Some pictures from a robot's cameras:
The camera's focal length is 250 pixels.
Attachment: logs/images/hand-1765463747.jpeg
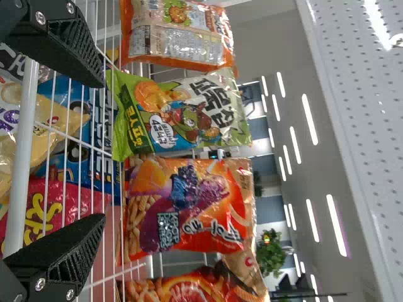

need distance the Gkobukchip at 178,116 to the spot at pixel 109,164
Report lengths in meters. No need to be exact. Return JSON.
{"answer_m": 0.14}
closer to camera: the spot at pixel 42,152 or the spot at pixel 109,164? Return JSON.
{"answer": "spot at pixel 42,152"}
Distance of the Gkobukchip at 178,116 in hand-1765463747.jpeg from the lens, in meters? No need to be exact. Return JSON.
{"answer_m": 0.41}
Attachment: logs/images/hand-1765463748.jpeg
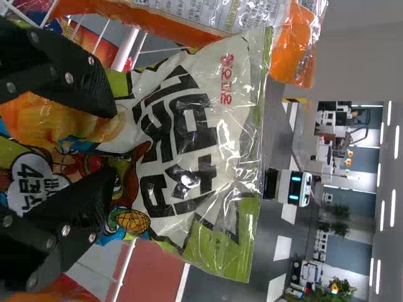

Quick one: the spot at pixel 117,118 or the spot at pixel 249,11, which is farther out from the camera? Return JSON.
{"answer": "spot at pixel 249,11"}
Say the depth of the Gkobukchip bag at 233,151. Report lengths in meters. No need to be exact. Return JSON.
{"answer_m": 0.13}
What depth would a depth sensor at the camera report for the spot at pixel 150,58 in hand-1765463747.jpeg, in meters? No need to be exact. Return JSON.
{"answer_m": 0.45}
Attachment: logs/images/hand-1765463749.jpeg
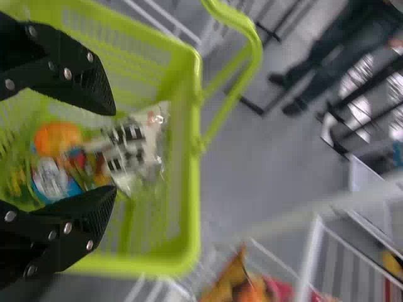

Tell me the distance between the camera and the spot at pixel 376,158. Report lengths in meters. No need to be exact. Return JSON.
{"answer_m": 1.86}
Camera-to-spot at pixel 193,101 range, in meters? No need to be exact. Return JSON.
{"answer_m": 0.29}
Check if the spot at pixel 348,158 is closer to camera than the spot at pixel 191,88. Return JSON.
{"answer": false}
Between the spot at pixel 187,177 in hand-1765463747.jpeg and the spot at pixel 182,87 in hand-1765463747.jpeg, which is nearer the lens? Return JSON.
{"answer": "spot at pixel 187,177 in hand-1765463747.jpeg"}
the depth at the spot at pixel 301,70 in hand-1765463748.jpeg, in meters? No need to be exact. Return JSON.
{"answer_m": 0.19}
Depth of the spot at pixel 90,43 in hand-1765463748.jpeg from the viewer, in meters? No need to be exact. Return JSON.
{"answer_m": 0.26}
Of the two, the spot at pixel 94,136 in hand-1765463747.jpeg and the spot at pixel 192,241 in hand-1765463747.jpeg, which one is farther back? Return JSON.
{"answer": "spot at pixel 94,136 in hand-1765463747.jpeg"}
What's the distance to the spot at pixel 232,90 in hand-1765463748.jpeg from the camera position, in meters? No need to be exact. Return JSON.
{"answer_m": 0.13}
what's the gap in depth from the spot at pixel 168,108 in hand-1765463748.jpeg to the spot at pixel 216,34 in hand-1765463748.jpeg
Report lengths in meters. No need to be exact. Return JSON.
{"answer_m": 0.06}
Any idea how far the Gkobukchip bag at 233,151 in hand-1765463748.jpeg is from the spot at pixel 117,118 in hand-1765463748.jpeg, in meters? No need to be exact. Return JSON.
{"answer_m": 0.07}
